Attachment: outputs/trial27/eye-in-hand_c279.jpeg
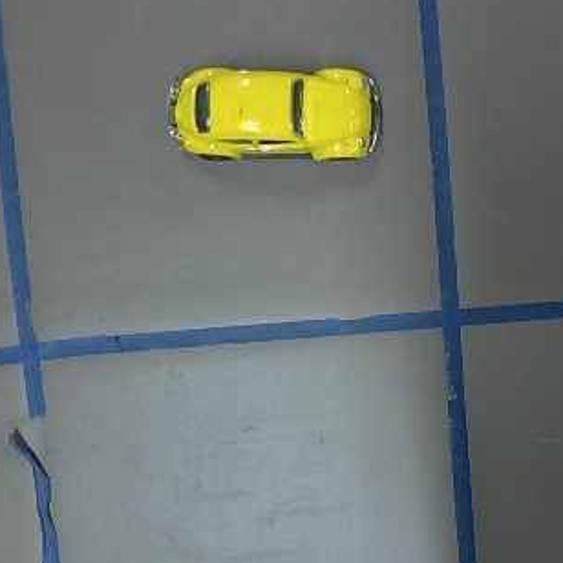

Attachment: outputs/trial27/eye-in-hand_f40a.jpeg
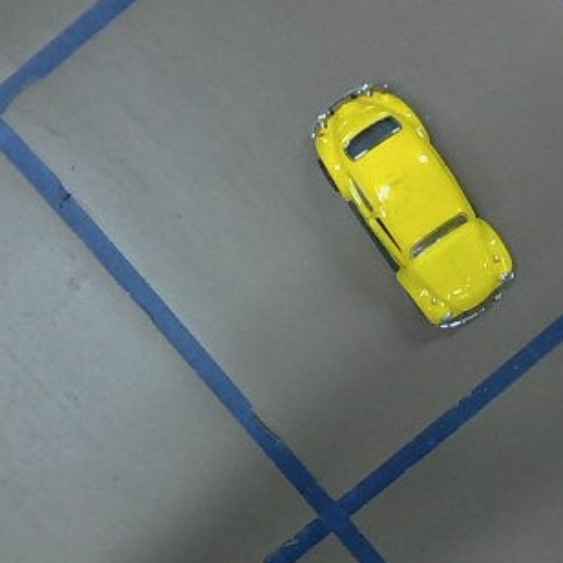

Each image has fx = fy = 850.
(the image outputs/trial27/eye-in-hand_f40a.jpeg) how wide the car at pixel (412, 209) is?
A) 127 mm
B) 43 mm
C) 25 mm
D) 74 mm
B
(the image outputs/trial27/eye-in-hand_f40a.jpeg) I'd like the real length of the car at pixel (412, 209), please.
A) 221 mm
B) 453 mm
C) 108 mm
C
